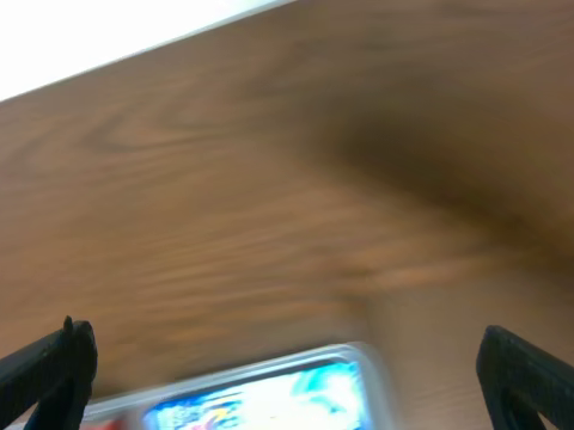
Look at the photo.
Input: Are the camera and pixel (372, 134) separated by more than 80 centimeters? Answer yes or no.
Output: no
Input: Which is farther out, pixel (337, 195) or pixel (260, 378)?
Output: My answer is pixel (337, 195).
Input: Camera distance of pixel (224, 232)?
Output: Depth: 38.9 centimeters.
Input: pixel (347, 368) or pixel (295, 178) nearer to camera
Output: The closer one is pixel (347, 368).
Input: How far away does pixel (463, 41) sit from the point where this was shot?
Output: It's about 39.5 centimeters away.
